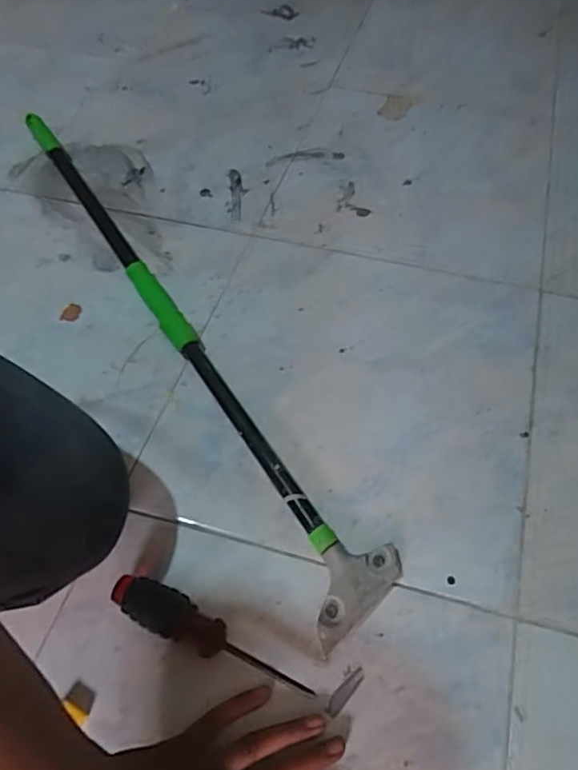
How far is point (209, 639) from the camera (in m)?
0.47
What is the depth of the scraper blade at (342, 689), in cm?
47.1
